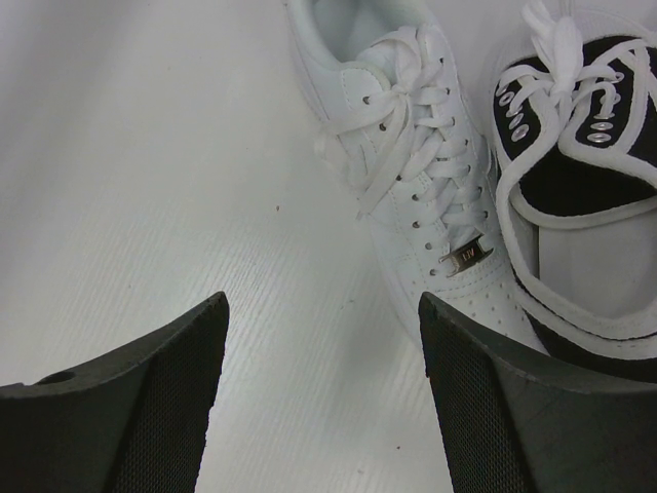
Looking at this image, is the black-and-white sneaker at [573, 95] placed to the right or the left of the white sneaker at [375, 61]?
Answer:
right
Does pushing the gripper 5 centimetres ahead make its fingertips undershoot the black-and-white sneaker at [573, 95]?
Answer:
Yes.
